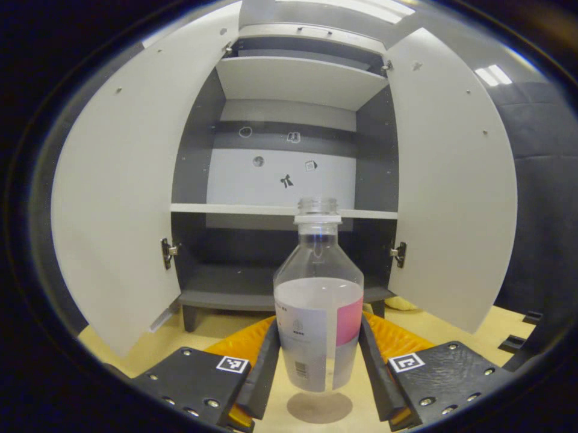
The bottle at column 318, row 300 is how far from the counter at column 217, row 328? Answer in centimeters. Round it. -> 44 centimeters.
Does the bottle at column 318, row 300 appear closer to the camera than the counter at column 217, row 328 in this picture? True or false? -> True.
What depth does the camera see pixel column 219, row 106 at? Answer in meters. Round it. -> 0.52 meters.
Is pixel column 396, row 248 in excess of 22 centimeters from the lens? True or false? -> True.
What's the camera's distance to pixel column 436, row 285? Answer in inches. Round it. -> 9 inches.
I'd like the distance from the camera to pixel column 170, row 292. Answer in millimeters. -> 291 millimeters.
